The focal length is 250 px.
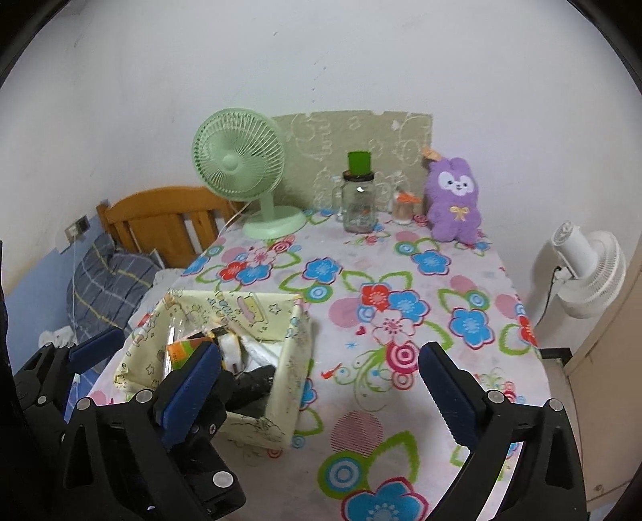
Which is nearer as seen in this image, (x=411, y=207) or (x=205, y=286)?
(x=205, y=286)

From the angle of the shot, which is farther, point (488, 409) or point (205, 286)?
point (205, 286)

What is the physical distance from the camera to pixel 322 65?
45.8 cm

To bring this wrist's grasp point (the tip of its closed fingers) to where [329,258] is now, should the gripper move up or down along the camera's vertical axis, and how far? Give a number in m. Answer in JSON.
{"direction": "up", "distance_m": 0.070}

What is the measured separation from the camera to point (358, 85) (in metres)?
0.47

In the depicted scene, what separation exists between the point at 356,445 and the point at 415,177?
0.62m

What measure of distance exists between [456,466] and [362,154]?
0.56m

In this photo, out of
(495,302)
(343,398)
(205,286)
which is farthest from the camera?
(205,286)

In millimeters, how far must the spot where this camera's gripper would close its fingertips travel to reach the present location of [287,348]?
102

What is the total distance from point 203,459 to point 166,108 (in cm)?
95.1

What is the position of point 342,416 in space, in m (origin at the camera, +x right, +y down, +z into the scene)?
(0.027, 0.163, 0.250)

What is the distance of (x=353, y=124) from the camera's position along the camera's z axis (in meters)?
0.55

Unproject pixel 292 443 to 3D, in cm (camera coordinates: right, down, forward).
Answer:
(-3.0, 18.7, 22.7)

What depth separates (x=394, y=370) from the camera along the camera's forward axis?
290mm

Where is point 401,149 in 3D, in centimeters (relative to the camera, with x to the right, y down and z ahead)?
(21.3, -32.4, 55.7)

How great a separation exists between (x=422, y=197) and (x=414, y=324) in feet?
1.38

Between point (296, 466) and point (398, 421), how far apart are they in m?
0.12

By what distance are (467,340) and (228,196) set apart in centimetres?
55.1

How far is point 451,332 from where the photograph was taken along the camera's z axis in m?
0.32

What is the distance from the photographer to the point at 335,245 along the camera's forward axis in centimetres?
54.3

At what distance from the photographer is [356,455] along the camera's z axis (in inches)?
8.22

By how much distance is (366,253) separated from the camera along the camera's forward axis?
0.51 meters

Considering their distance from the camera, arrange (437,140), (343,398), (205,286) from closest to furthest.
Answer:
(343,398)
(205,286)
(437,140)

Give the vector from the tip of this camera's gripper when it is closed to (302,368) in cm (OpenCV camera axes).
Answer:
(-1.9, 6.9, 13.3)

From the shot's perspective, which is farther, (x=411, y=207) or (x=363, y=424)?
(x=411, y=207)

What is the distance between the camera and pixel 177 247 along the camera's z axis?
92.8 centimetres

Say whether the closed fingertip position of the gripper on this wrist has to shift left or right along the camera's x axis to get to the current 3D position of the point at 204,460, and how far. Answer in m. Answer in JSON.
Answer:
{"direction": "left", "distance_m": 0.043}
